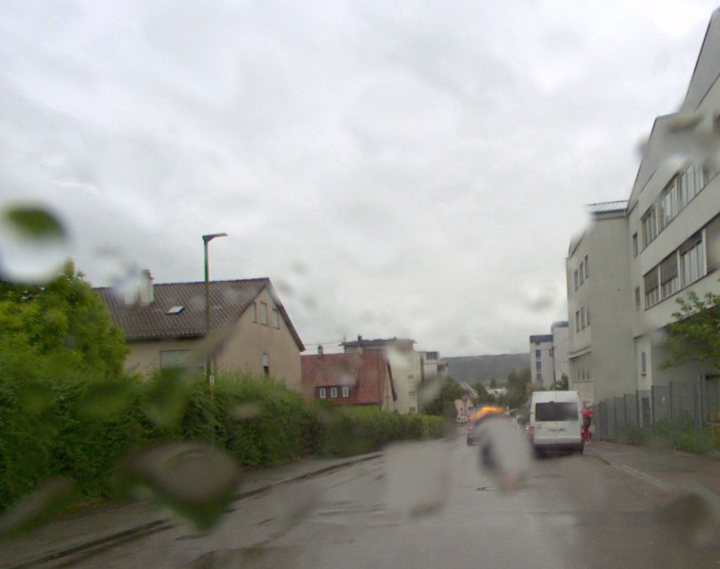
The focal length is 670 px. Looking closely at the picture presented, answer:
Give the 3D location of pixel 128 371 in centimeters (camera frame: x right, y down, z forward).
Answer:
(-451, 182, 1421)

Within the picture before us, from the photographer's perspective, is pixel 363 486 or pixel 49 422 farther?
pixel 363 486

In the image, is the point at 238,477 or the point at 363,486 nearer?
the point at 363,486

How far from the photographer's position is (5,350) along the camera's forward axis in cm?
1161

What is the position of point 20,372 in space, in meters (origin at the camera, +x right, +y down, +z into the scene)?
(-5.04, 1.41, 11.03)

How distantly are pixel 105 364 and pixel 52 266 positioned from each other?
2.18m

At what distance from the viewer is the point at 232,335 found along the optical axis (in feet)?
101

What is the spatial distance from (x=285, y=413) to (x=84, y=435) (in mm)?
10741

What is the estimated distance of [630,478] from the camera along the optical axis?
12.9 metres

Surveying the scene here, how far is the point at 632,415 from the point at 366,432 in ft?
48.6

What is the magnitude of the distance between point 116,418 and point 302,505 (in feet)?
13.1

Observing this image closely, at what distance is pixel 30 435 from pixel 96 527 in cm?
163

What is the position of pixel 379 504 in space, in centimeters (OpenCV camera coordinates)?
(36, 379, 1130)

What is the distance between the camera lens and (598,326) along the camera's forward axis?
4318 centimetres

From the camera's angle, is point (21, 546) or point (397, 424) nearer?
point (21, 546)

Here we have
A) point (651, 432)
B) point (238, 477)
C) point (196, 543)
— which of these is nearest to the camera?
point (196, 543)

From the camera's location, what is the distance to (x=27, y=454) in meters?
10.9

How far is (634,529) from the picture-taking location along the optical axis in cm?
734

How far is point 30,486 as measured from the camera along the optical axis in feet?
34.2

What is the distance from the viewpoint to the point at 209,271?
722 inches

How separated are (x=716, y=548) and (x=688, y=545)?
27 cm

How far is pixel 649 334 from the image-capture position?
125 ft

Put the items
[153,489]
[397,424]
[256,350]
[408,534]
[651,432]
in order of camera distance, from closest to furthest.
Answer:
1. [408,534]
2. [153,489]
3. [651,432]
4. [256,350]
5. [397,424]
